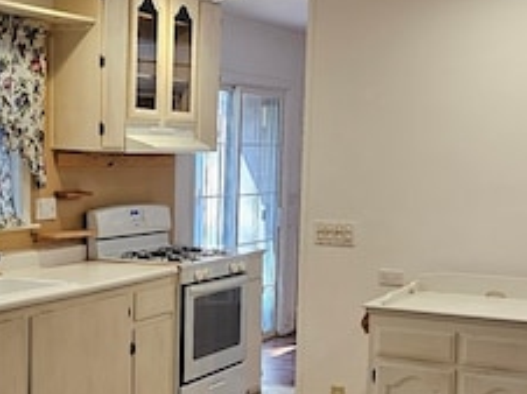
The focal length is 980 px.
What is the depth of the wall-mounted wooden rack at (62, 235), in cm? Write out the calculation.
Endpoints: (32, 235), (91, 235)
Actual span ~ 30.9 cm
Apparent span = 91 - 32 = 59 px
Depth = focal length * actual span / apparent span = 980 * 30.9 / 59 = 513.3 cm
